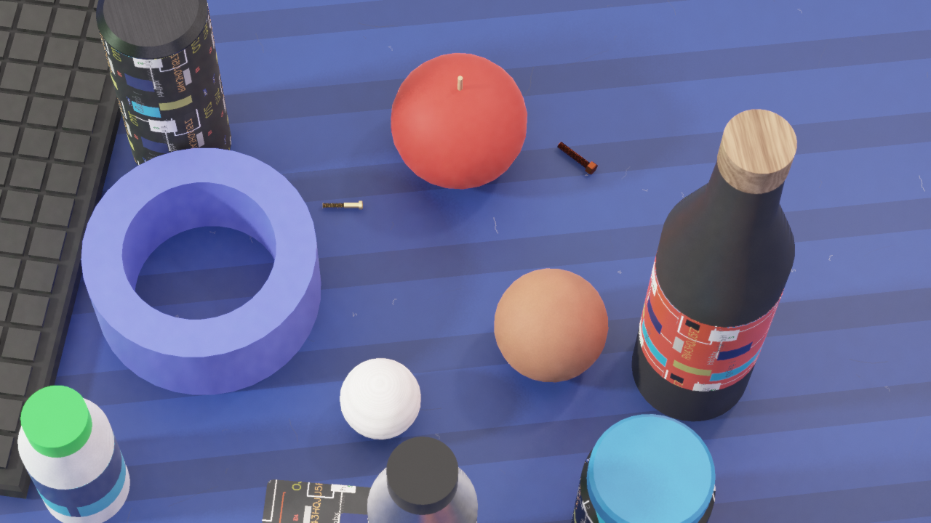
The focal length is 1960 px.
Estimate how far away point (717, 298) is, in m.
0.859
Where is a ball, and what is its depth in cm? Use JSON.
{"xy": [380, 399], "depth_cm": 94.6}
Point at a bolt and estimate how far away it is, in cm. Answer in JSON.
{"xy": [345, 205], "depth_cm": 103.1}
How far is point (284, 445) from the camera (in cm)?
97.5
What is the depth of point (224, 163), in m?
0.990
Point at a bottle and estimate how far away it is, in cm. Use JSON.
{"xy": [72, 456], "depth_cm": 88.9}
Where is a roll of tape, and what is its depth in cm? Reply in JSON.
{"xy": [176, 208], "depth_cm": 100.3}
